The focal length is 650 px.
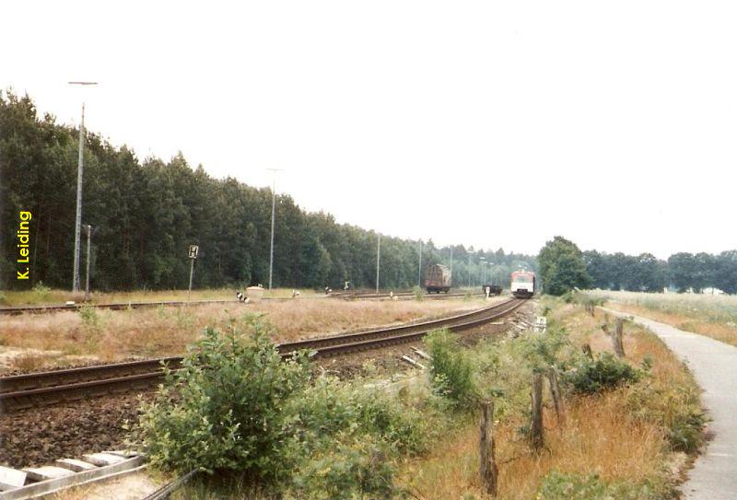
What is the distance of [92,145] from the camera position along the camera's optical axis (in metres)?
47.0

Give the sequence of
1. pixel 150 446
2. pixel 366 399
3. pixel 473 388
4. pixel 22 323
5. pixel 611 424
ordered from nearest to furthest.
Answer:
1. pixel 150 446
2. pixel 611 424
3. pixel 366 399
4. pixel 473 388
5. pixel 22 323

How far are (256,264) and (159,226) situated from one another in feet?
55.2

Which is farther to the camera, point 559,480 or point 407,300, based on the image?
point 407,300

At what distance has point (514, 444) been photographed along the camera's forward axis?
336 inches

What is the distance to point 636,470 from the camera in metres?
6.93

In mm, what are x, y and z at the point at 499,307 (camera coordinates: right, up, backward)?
(10437, -4541, -51875)

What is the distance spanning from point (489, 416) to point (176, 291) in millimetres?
43167

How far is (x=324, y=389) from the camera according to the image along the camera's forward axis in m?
9.70

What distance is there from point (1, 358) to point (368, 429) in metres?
8.63

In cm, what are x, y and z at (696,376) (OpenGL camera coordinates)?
(710, -274, -1415)

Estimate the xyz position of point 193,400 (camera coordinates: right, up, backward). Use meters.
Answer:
(-1.95, -1.68, -7.30)

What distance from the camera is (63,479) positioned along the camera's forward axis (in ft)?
20.9

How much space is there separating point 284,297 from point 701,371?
3451cm

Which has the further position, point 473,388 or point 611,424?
point 473,388

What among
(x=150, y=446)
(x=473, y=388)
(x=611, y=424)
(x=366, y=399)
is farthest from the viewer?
(x=473, y=388)

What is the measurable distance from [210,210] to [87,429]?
51.6 metres

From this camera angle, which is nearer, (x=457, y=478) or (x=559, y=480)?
(x=559, y=480)

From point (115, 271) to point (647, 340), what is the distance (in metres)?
37.8

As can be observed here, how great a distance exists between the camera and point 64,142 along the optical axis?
41.1 meters

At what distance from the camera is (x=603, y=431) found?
866 cm

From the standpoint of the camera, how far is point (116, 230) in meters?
46.0

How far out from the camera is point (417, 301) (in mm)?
50094
